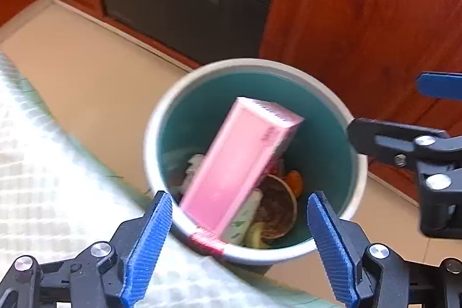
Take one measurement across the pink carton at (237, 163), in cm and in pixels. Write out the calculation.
Real size ≈ 4.6 cm
Edge pixels: (210, 147), (260, 177)
Apparent size = sqrt((260 - 210)^2 + (177 - 147)^2) = 58 px
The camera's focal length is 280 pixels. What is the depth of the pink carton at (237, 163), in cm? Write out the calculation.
Distance = focal length * real size / apparent size = 280 * 4.6 / 58 = 22.2 cm
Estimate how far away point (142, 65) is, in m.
0.853
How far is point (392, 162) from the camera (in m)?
0.099
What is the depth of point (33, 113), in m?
0.207
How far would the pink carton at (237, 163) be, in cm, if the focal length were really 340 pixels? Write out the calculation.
Distance = focal length * real size / apparent size = 340 * 4.6 / 58 = 27.0 cm
